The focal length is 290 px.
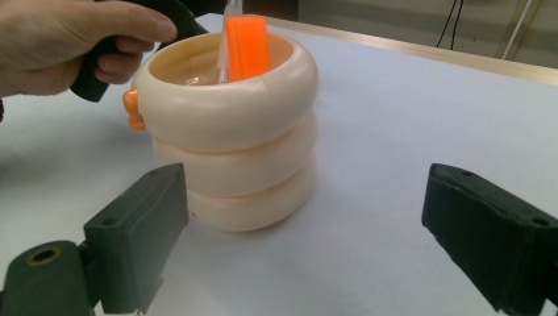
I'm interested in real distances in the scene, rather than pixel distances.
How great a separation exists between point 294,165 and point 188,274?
0.283ft

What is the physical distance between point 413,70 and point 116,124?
0.338 meters

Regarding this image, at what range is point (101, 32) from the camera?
19.0 cm

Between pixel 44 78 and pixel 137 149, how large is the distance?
8.4cm

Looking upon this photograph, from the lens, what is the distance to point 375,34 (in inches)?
56.36

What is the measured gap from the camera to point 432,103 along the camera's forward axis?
28.1cm

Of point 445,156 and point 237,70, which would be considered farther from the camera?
point 445,156

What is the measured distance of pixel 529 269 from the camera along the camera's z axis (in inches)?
2.49

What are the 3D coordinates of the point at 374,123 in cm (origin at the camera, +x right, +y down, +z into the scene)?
(8.8, -3.2, 26.3)

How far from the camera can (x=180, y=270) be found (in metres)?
0.164

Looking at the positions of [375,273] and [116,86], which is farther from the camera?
[116,86]

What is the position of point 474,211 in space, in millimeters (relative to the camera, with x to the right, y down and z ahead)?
(52, 14, 75)

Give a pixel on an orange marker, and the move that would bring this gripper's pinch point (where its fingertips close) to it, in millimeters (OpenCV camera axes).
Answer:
(246, 45), offset (-27, -69, 48)

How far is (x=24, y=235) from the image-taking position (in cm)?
19.2

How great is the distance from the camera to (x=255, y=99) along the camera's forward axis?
125mm

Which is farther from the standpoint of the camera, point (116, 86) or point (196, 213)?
point (116, 86)

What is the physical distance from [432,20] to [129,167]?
4.690 ft

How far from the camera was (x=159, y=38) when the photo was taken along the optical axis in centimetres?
19.4
